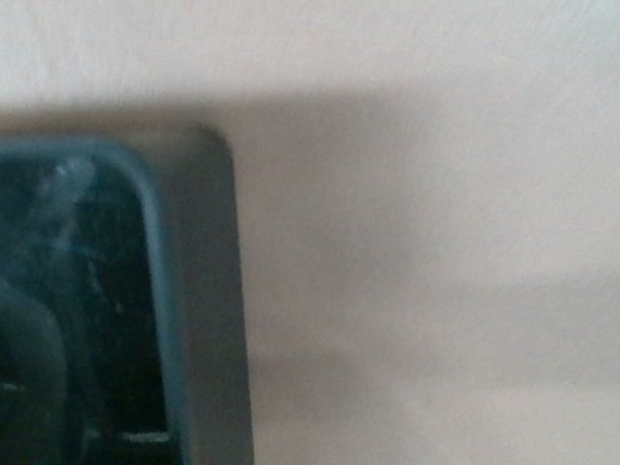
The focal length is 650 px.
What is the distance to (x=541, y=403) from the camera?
22.6 centimetres

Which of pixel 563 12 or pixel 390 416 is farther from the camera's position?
pixel 390 416

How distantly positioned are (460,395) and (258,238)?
8.9 cm

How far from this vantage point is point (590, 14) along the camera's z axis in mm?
193

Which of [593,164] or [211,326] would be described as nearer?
[211,326]

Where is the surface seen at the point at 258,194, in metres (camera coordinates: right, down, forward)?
(-0.017, -0.012, 0.217)

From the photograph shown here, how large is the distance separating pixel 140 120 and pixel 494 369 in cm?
14.5

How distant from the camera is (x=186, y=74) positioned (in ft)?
0.69

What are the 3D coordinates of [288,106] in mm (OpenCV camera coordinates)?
(-7, -39, 208)

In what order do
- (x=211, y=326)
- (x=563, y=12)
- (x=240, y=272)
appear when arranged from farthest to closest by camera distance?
(x=240, y=272) > (x=563, y=12) > (x=211, y=326)

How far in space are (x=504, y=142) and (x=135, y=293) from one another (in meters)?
0.13

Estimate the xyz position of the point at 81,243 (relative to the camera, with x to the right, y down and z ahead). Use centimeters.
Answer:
(-7.5, 0.4, 20.8)

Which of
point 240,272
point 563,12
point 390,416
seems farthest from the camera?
point 390,416

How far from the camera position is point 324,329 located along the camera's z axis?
0.746ft

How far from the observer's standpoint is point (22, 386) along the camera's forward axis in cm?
23.0

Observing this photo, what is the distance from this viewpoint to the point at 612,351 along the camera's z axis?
21.8cm

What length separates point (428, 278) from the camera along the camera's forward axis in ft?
0.72

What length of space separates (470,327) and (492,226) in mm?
35

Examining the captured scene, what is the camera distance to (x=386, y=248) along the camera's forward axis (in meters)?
0.22

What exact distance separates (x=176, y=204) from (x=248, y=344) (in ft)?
0.38

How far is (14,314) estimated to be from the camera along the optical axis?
219 mm

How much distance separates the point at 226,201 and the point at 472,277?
0.276 feet
